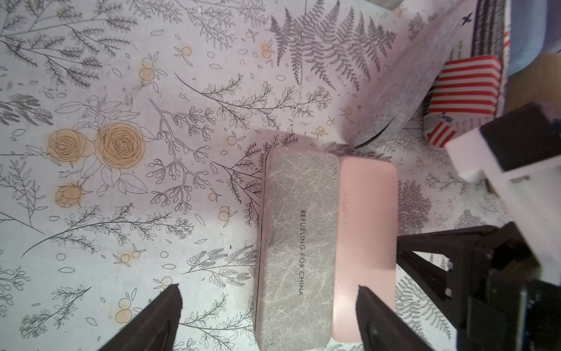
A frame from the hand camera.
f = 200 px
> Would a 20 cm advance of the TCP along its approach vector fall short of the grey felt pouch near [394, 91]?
No.
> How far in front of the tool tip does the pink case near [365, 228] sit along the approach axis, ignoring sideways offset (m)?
0.085 m.
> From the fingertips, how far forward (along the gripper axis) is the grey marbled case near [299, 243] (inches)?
2.6 in.
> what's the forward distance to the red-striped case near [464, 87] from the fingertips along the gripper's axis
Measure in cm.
15.7 cm.
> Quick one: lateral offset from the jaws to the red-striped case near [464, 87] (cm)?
Right: 19.6 cm.
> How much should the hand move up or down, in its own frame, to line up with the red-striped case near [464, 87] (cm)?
Up: 7.8 cm.
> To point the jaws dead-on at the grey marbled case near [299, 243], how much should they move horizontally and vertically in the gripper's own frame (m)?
Right: 0.022 m and down: 0.033 m.
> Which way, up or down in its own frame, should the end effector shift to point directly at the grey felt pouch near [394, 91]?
Up.
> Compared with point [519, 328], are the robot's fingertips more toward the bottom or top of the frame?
Top.
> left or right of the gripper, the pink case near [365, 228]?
Right.
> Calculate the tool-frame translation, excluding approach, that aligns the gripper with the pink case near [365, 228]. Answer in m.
Right: 0.087 m and down: 0.033 m.
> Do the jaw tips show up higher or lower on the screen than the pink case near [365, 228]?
Lower.
